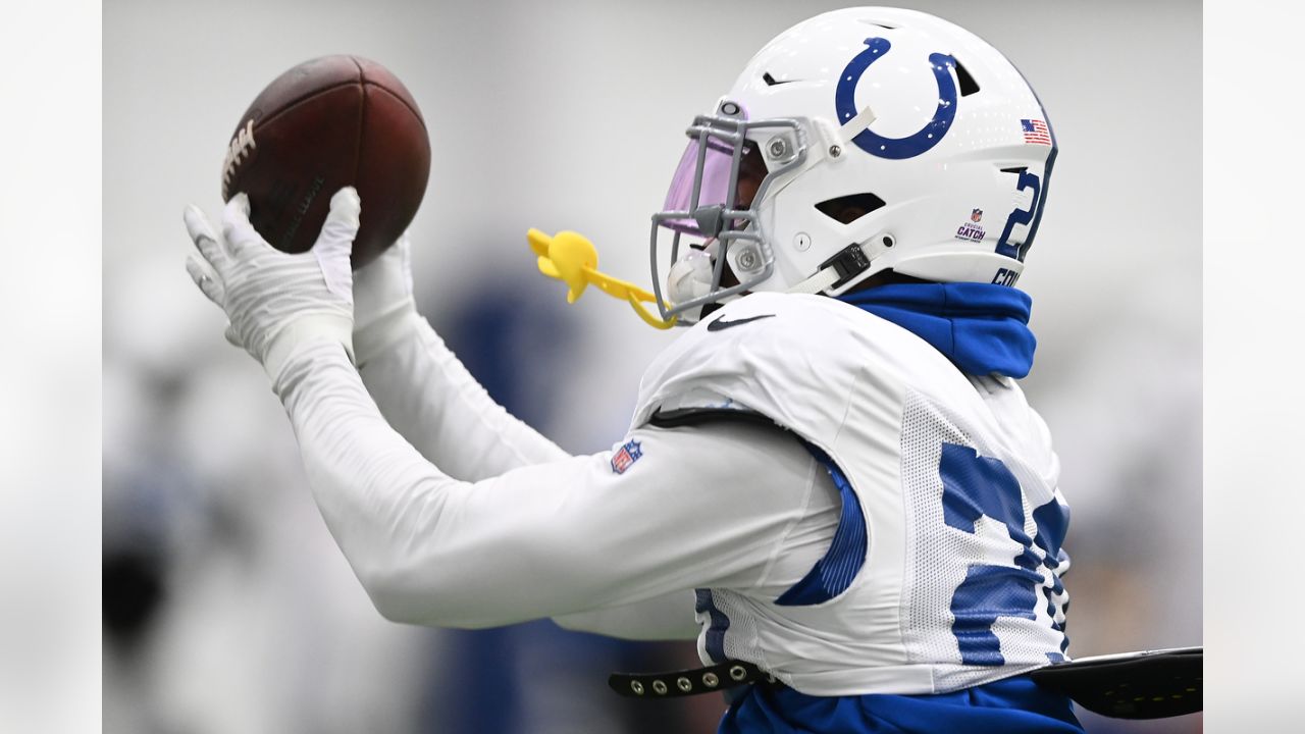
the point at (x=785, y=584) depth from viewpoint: 5 feet
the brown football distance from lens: 6 feet
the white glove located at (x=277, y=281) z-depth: 6 feet
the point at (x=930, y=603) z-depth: 5 feet
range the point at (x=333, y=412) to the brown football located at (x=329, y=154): 1 foot
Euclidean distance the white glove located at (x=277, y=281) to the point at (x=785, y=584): 2 feet
